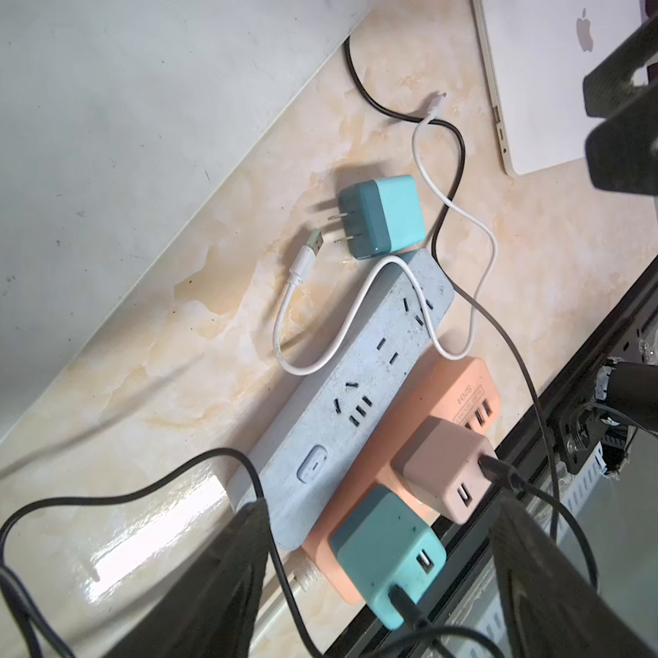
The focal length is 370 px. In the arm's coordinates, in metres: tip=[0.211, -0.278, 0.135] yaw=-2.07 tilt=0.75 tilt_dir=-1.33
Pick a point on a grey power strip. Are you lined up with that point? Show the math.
Grey power strip: at (304, 453)
Spot straight below the gripper: (243, 422)
Gap right in the picture ≈ 0.024 m
Gap up in the picture ≈ -0.013 m
Picture right, in the arm's axes = (cos(yaw), sin(yaw)) = (cos(-2.07), sin(-2.07)) = (-0.479, -0.878)
Picture up, in the arm's axes = (-sin(yaw), cos(yaw)) = (0.878, -0.479)
Move = gap right × picture right + gap up × picture up = 0.024 × (-0.479, -0.878) + (-0.013) × (0.878, -0.479) = (-0.023, -0.015) m
Goal = tip + move = (0.211, -0.278) + (-0.023, -0.015) = (0.188, -0.293) m
Length of the move = √((-0.023)² + (-0.015)²) = 0.027 m
Lined up (within 0.02 m)? 0.027 ≥ 0.02, so no
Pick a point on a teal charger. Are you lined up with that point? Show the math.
Teal charger: at (389, 551)
Spot straight below the gripper: (243, 422)
Gap right in the picture ≈ 0.047 m
Gap up in the picture ≈ -0.049 m
Picture right, in the arm's axes = (cos(yaw), sin(yaw)) = (cos(-2.07), sin(-2.07)) = (-0.479, -0.878)
Picture up, in the arm's axes = (-sin(yaw), cos(yaw)) = (0.878, -0.479)
Move = gap right × picture right + gap up × picture up = 0.047 × (-0.479, -0.878) + (-0.049) × (0.878, -0.479) = (-0.066, -0.018) m
Goal = tip + move = (0.211, -0.278) + (-0.066, -0.018) = (0.145, -0.296) m
Length of the move = √((-0.066)² + (-0.018)²) = 0.068 m
Lined up (within 0.02 m)? 0.068 ≥ 0.02, so no
